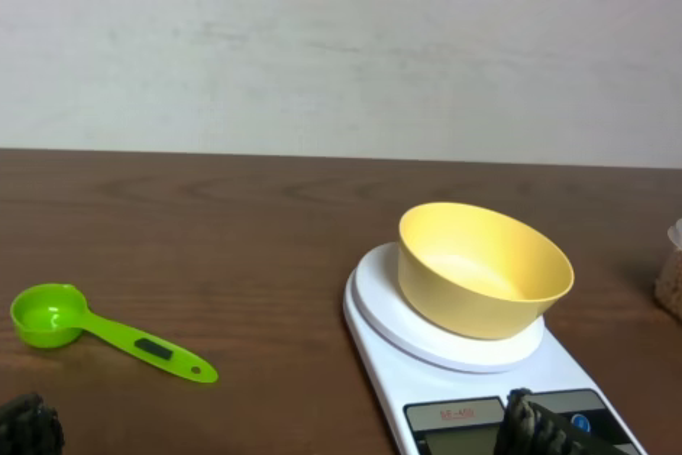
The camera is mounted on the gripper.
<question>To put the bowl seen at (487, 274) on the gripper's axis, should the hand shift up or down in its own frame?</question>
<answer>down</answer>
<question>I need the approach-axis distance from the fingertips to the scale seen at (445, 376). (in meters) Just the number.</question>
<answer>0.168</answer>
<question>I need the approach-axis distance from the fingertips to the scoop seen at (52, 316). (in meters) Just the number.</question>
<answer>0.200</answer>
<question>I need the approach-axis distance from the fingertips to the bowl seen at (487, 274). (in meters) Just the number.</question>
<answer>0.256</answer>
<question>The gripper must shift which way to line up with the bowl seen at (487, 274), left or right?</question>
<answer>right</answer>
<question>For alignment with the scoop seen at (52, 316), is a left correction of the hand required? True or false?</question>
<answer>true</answer>
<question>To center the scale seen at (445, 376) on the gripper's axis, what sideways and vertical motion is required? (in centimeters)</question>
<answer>right: 10.5, down: 12.7</answer>
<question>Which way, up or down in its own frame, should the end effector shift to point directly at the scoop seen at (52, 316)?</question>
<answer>down</answer>
